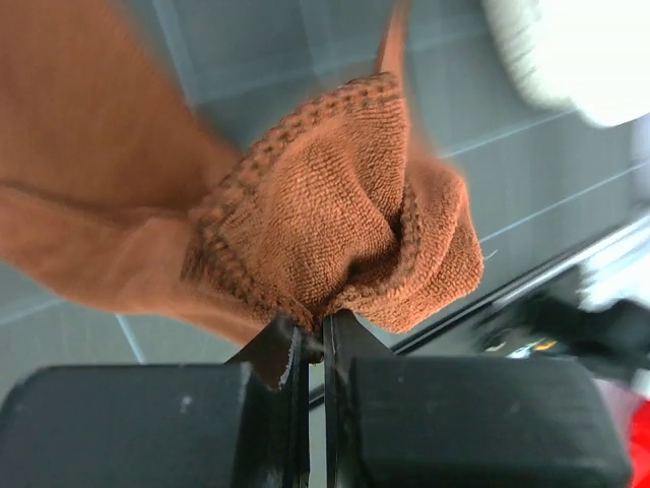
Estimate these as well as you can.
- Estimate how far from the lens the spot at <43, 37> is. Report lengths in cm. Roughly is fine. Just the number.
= 22
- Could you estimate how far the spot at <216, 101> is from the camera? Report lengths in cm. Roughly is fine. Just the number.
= 27
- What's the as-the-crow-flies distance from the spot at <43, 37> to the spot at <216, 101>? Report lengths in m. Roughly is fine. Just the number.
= 0.10
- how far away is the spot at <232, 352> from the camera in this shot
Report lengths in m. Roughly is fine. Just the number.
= 0.33
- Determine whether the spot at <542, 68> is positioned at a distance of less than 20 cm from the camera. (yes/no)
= no
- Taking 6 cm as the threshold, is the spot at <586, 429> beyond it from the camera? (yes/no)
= no
